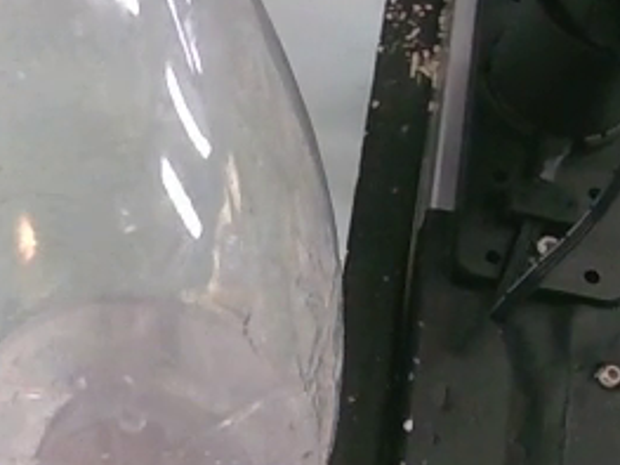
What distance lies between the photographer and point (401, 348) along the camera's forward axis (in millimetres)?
386

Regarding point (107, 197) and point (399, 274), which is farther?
point (399, 274)

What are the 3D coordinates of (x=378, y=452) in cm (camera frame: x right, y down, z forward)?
(2.7, 8.6, 36.0)

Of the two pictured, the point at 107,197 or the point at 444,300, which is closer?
the point at 107,197

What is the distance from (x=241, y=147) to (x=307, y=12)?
0.385 metres

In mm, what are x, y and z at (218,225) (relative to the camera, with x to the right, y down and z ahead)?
(-9, -1, 86)

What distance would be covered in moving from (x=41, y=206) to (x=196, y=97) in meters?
0.017

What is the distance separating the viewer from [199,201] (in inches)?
3.33

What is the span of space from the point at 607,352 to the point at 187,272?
0.333 m

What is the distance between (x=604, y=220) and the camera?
41.2cm

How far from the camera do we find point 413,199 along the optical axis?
17.21 inches

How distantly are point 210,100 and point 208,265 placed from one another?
0.015 metres

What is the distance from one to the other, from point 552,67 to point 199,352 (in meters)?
0.334

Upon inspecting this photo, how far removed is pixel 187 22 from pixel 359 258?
0.329 metres

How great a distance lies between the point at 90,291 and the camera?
0.266ft

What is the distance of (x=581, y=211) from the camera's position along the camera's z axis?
0.407 m

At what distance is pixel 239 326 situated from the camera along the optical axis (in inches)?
3.50

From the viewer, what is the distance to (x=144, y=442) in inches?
3.33

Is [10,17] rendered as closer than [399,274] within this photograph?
Yes

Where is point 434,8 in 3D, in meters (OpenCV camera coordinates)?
(0.060, -0.110, 0.497)

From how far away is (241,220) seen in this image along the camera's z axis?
3.48 inches
